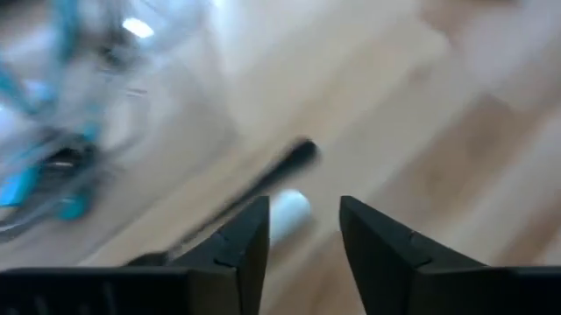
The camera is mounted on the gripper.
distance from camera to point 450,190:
174 millimeters.
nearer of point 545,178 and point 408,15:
Point 545,178.
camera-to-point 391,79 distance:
205 millimeters.
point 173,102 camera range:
202 millimeters.
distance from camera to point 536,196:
171 millimeters.
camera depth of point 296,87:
204 millimeters.
